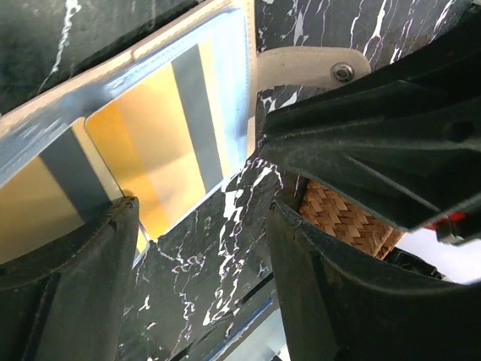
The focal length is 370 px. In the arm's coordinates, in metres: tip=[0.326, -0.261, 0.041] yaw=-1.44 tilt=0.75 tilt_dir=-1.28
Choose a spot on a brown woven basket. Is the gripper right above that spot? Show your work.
Brown woven basket: at (330, 212)
Going straight down, the gripper lands at: (167, 177)
Error right in the image ≈ 0.152 m
Error up in the image ≈ -0.136 m
Image right, in the arm's axes = (cos(yaw), sin(yaw)) = (cos(-1.44), sin(-1.44)) = (0.130, -0.991)
Image up, in the arm's axes = (-sin(yaw), cos(yaw)) = (0.991, 0.130)
Move = error right × image right + error up × image up = 0.152 × (0.130, -0.991) + (-0.136) × (0.991, 0.130) = (-0.115, -0.168) m
Target = tip + move = (0.326, -0.261) + (-0.115, -0.168) = (0.211, -0.429) m
Length of the move = √((-0.115)² + (-0.168)²) = 0.204 m
Lined up (within 0.02 m)? 0.204 ≥ 0.02, so no
